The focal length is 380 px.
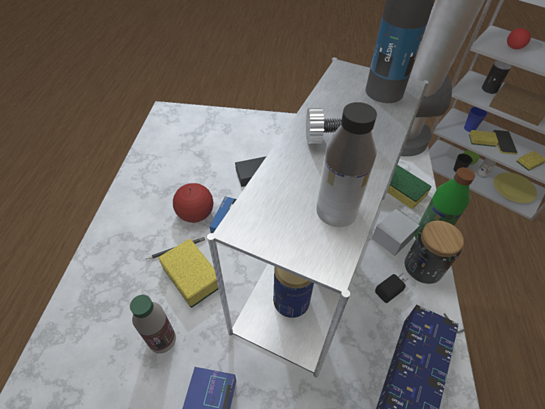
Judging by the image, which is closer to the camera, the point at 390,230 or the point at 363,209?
the point at 363,209

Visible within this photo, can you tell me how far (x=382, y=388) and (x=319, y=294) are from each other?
18.1 centimetres

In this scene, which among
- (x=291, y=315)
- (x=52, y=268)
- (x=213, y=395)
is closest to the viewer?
(x=213, y=395)

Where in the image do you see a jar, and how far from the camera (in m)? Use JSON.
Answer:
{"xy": [434, 251], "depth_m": 0.639}

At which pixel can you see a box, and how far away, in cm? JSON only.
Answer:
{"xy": [395, 232], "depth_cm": 73.4}

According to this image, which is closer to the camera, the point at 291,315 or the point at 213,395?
the point at 213,395

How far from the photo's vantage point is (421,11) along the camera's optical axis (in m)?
0.474

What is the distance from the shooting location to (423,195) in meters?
0.823

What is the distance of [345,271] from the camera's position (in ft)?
1.297

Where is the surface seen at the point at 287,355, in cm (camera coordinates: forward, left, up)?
(62.2, -2.4, -24.9)

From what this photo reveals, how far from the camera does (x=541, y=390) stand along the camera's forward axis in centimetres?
125.7

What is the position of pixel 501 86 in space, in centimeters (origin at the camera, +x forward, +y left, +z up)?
(163.0, -98.8, 50.8)

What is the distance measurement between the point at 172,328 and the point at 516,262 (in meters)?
1.510

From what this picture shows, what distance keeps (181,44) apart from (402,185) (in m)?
2.299

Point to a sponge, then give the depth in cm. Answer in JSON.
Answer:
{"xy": [190, 272], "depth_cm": 67.9}

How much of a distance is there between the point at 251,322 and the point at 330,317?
0.457ft

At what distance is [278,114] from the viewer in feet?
3.385

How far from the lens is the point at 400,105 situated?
0.575m

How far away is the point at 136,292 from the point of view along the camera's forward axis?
2.285 ft

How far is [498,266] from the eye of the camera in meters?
1.554

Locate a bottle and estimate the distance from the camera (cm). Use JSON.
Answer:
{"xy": [347, 166], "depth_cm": 35.6}
